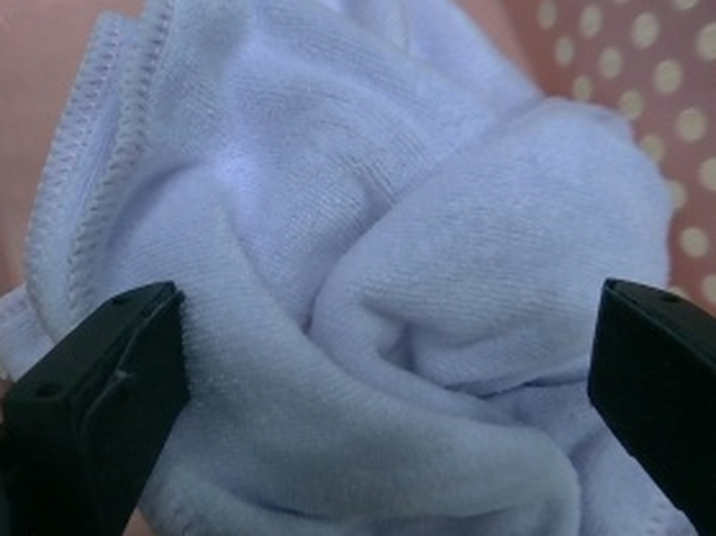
need distance the towel at (393, 226) to the spot at (414, 439)
Answer in inches.

Roughly 2.1 in

Is the towel at (393, 226) located more distant from the camera compared to the spot at (619, 439)? Answer yes or no.

Yes

Estimate the distance between the camera and the spot at (119, 262). Answer in inches.

Roughly 5.3 in

nearer the camera? the spot at (88, 26) or the spot at (162, 403)

The spot at (162, 403)

i need the depth for the spot at (414, 439)
Answer in inches.

Roughly 4.5 in

Is the spot at (50, 380) more than 1 in from where the picture was taken? Answer yes or no.

Yes

Is the spot at (291, 201) in excess of 10 in from the lens? Answer yes or no.

No

